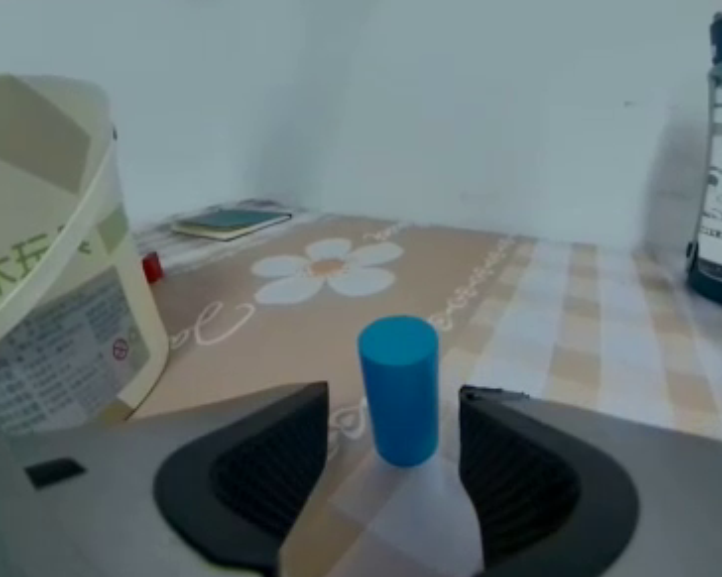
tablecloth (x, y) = (x=631, y=336)
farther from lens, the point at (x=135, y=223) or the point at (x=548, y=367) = The point at (x=135, y=223).
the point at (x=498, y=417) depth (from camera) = 2.8 inches.
